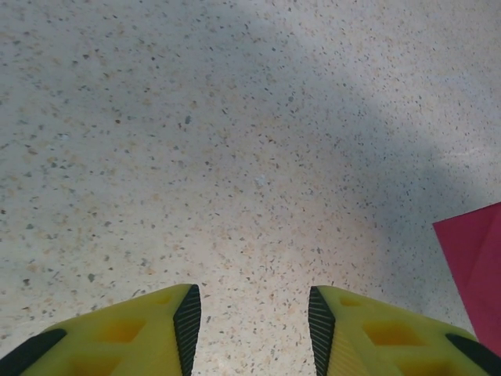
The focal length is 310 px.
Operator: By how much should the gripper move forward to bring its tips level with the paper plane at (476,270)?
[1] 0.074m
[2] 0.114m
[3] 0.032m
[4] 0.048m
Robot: [2]
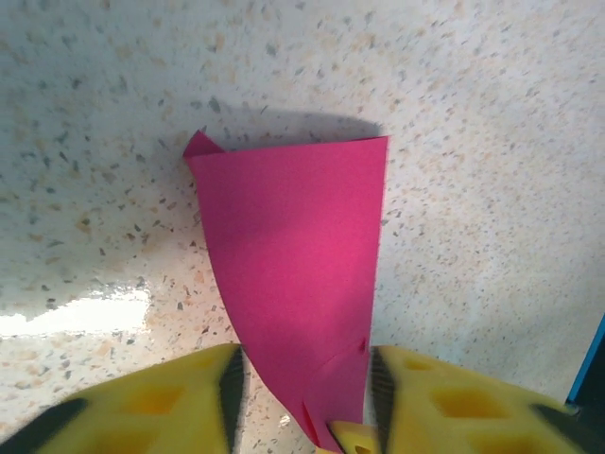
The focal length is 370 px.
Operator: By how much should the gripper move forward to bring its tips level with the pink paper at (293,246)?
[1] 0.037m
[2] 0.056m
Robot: [2]
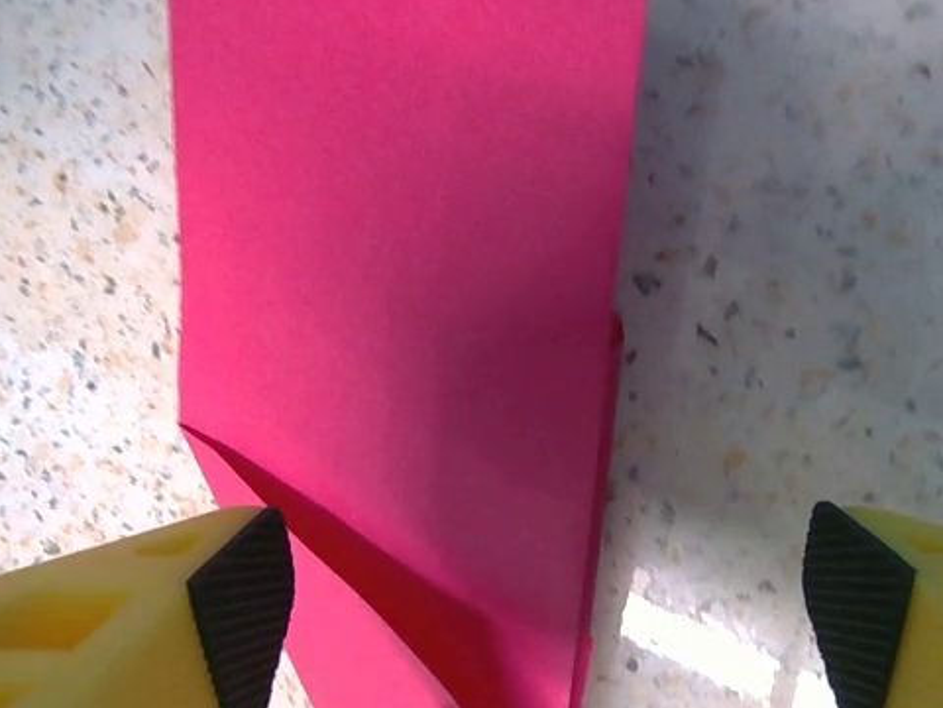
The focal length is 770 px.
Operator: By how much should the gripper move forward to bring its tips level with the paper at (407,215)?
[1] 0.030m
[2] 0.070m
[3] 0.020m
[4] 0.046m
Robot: [4]
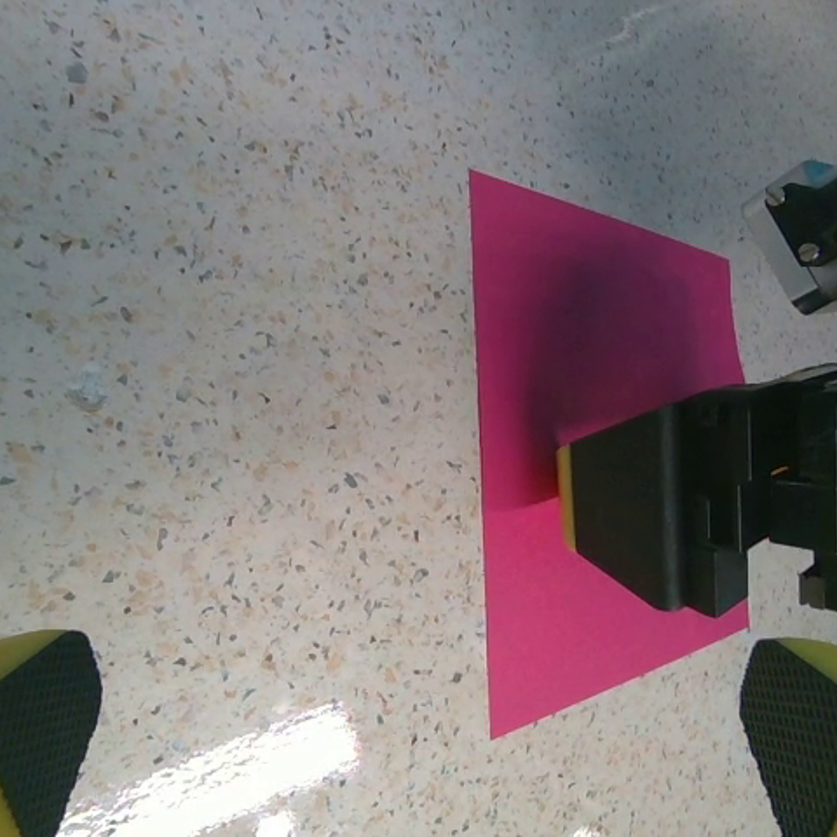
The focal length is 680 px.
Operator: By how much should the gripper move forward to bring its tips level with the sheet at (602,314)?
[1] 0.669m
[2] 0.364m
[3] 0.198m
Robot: [3]
